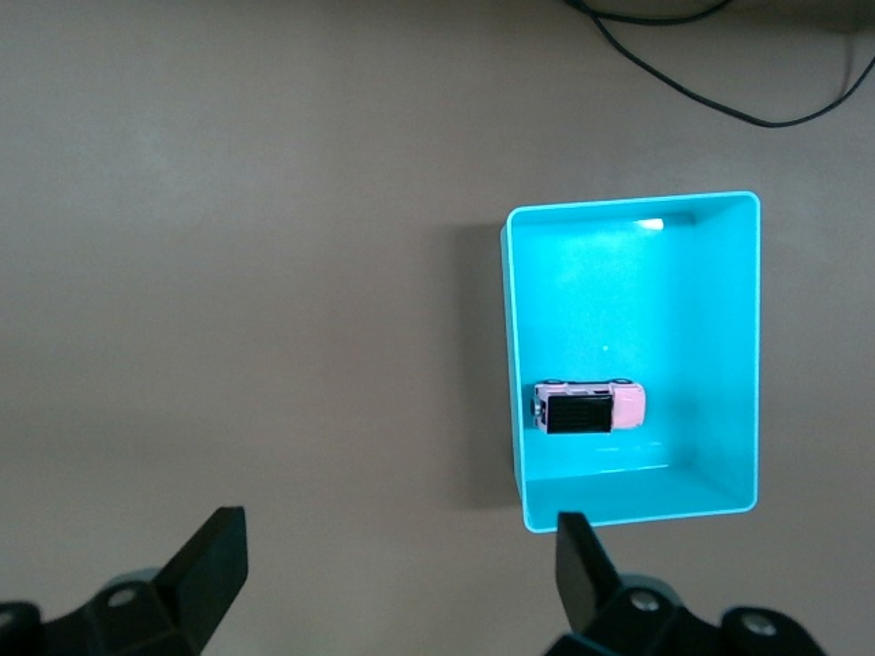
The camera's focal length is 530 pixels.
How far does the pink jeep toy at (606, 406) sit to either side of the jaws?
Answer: It comes to 0.192 m right.
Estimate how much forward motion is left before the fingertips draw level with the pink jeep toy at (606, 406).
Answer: 0.395 m ahead.
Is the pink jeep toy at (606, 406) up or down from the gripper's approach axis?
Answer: Move the gripper down.
